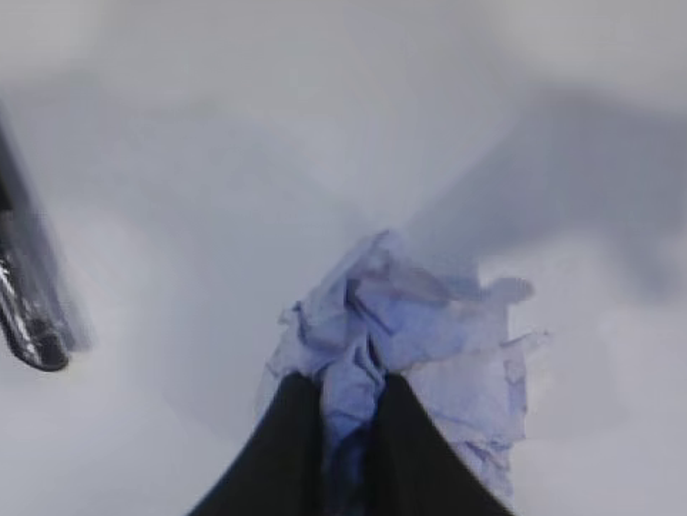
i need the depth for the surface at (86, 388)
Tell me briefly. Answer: Approximately 17.6 cm.
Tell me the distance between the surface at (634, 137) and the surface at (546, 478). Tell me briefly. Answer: Best guess: 8.2 cm.
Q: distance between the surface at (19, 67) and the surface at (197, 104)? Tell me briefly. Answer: Close to 4.1 cm.
